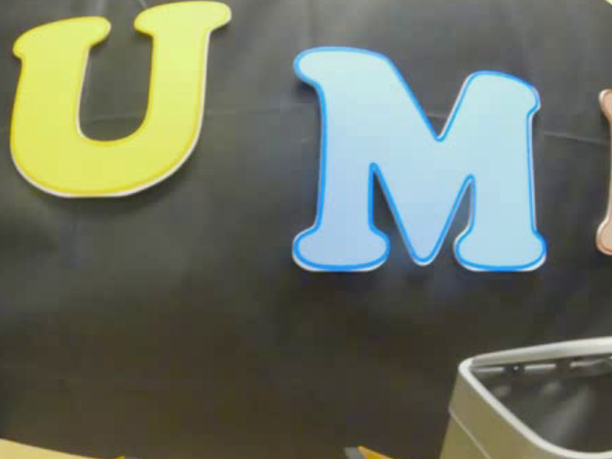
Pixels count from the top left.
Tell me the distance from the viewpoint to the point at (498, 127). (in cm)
61.0 cm
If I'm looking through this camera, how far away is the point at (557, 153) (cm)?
62.7 cm
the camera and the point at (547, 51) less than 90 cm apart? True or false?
true
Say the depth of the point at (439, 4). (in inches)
24.6 in
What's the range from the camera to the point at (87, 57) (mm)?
568 mm
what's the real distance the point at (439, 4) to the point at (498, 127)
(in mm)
254 mm
